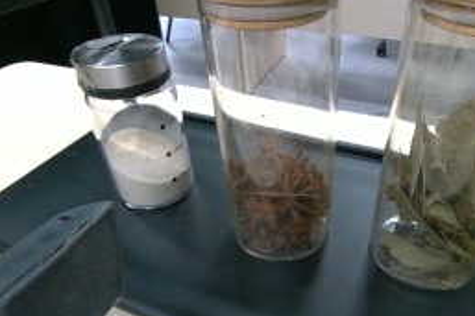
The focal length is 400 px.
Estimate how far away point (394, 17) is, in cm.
140.2
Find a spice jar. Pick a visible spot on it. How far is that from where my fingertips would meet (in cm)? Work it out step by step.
Where the fingertips would meet: at (302, 219), depth ≈ 11.2 cm
Spice jar: at (121, 63), depth ≈ 22.5 cm
Forward = object depth - fingertip depth = 22.5 - 11.2 = 11.3 cm
Right of the fingertips ≈ -9.3 cm
Down from the fingertips ≈ -8.0 cm
Distance = √(forward² + right² + down²) = √(11.3² + (-9.3)² + (-8.0)²) = 16.7 cm
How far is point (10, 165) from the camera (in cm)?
35.7
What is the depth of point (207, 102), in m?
0.438
